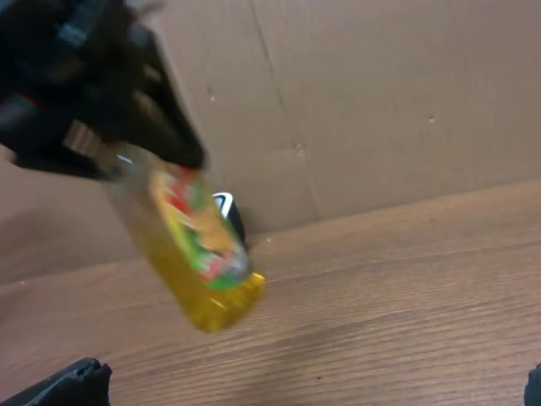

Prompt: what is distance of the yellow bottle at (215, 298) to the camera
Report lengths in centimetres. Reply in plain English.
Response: Around 26.0 cm.

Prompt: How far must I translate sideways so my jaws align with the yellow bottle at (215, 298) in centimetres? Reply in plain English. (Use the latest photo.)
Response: It comes to 7.1 cm to the left.

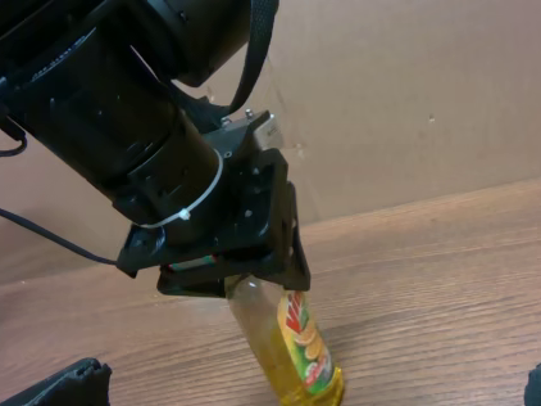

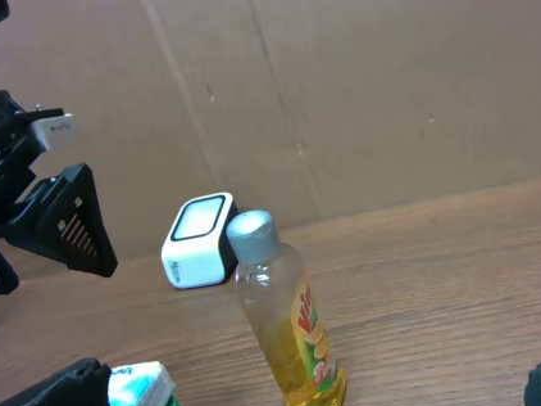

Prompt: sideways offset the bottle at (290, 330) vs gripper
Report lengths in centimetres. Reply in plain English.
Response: Probably 2.7 cm to the left.

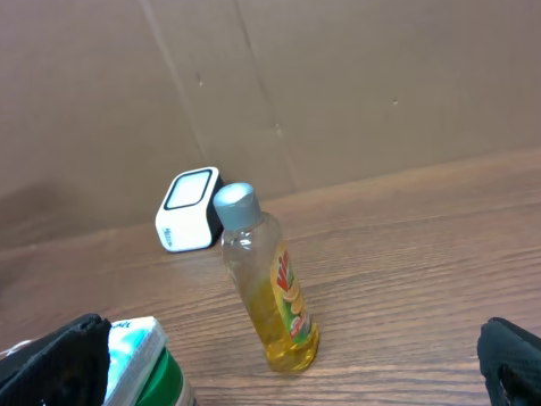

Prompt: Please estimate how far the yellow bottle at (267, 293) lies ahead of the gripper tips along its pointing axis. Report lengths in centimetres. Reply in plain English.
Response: Around 15.9 cm forward.

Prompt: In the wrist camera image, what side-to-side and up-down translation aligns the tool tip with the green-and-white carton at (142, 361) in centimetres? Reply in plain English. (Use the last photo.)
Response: 10.3 cm to the left and 11.9 cm down, roughly.

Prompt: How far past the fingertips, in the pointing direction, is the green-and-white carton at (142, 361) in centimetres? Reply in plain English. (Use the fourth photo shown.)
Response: Something like 9.7 cm.

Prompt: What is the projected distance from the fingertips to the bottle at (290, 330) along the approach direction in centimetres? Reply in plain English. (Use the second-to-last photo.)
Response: 15.7 cm from the fingertips.

